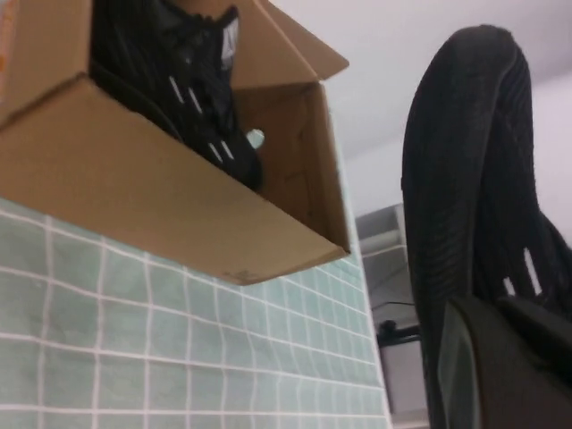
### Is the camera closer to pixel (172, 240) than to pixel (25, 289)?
no

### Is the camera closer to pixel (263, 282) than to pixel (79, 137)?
no

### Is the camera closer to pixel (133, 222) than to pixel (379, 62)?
yes

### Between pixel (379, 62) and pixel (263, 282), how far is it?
46.8 centimetres

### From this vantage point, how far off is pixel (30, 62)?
25.9 centimetres

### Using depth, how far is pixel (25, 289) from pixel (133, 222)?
8.1 centimetres

